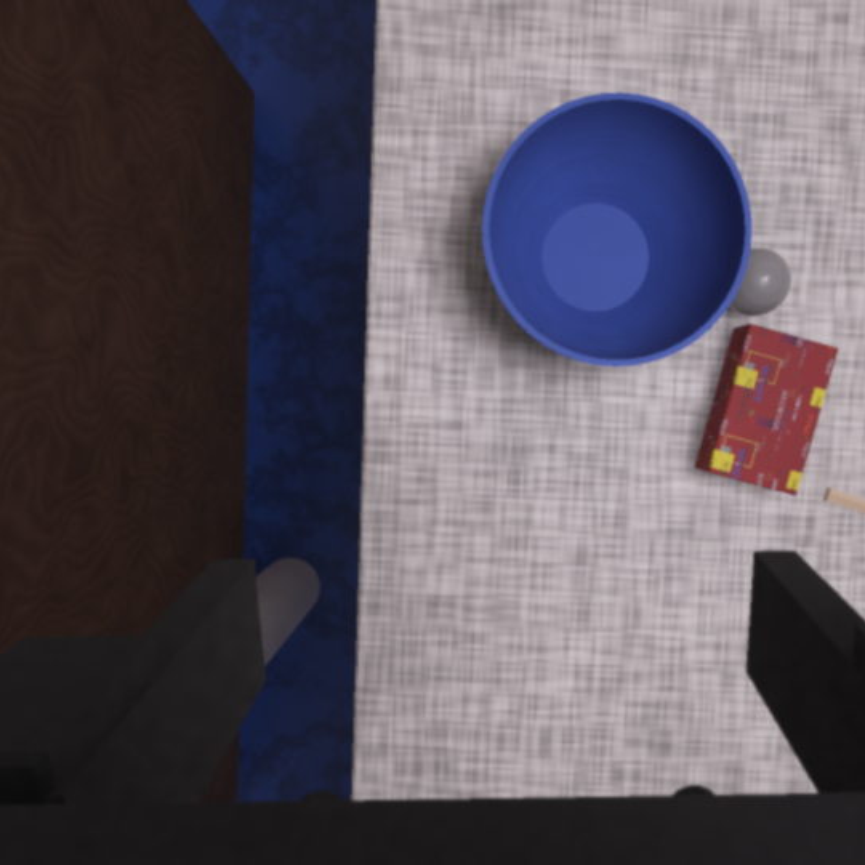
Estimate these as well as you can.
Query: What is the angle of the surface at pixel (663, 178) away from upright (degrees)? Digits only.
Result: 30
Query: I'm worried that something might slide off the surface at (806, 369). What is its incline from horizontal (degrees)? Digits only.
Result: 0
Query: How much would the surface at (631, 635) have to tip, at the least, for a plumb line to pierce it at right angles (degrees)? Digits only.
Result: 0
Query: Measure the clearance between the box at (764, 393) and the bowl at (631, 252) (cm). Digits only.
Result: 3.7
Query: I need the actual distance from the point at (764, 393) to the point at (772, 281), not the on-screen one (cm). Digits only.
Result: 6.4
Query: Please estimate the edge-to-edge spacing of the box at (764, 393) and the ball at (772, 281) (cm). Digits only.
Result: 0.6
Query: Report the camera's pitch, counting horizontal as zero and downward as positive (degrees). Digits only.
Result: 86
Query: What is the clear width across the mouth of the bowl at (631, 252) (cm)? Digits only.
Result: 13.2
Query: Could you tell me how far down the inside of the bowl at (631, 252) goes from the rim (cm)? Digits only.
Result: 7.2
